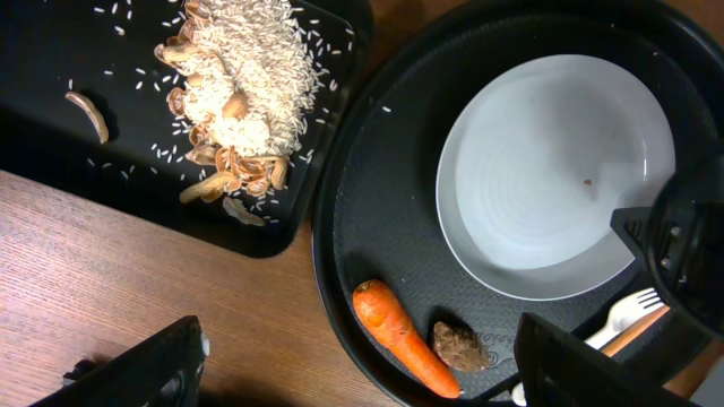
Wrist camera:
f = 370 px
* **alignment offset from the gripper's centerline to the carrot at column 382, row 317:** 1.5cm right, 12.4cm down.
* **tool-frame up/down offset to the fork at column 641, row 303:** 14.7cm down.
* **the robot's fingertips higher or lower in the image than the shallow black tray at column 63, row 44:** Lower.
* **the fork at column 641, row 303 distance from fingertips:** 33.7cm.
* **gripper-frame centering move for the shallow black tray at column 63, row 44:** 20.7cm left, 6.1cm up.
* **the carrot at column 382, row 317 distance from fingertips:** 18.6cm.
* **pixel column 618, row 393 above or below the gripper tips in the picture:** Below.
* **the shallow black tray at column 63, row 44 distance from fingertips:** 29.6cm.
